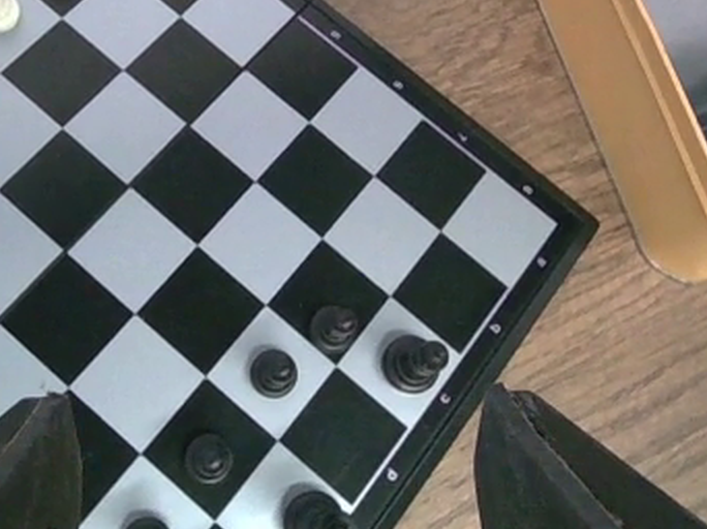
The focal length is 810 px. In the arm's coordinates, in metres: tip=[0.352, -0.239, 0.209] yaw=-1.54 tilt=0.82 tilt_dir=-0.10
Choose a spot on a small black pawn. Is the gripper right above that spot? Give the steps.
Small black pawn: at (412, 362)
Spot straight below the gripper: (205, 458)
Error right in the picture ≈ 0.066 m
Error up in the picture ≈ 0.028 m
Picture right, in the arm's axes = (cos(yaw), sin(yaw)) = (cos(-1.54), sin(-1.54)) = (0.031, -1.000)
Picture up, in the arm's axes = (-sin(yaw), cos(yaw)) = (1.000, 0.031)
Move = error right × picture right + error up × picture up = 0.066 × (0.031, -1.000) + 0.028 × (1.000, 0.031) = (0.030, -0.065) m
Target = tip + move = (0.352, -0.239) + (0.030, -0.065) = (0.382, -0.304) m
Length of the move = √(0.030² + (-0.065)²) = 0.072 m
Lined up (within 0.02 m)? 0.072 ≥ 0.02, so no
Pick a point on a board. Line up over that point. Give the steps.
Board: at (176, 166)
Spot straight below the gripper: (205, 458)
Error right in the picture ≈ -0.013 m
Error up in the picture ≈ 0.098 m
Picture right, in the arm's axes = (cos(yaw), sin(yaw)) = (cos(-1.54), sin(-1.54)) = (0.031, -1.000)
Picture up, in the arm's axes = (-sin(yaw), cos(yaw)) = (1.000, 0.031)
Move = error right × picture right + error up × picture up = -0.013 × (0.031, -1.000) + 0.098 × (1.000, 0.031) = (0.098, 0.016) m
Target = tip + move = (0.352, -0.239) + (0.098, 0.016) = (0.450, -0.223) m
Length of the move = √(0.098² + 0.016²) = 0.099 m
Lined up before the move (within 0.02 m)? 0.099 ≥ 0.02, so no
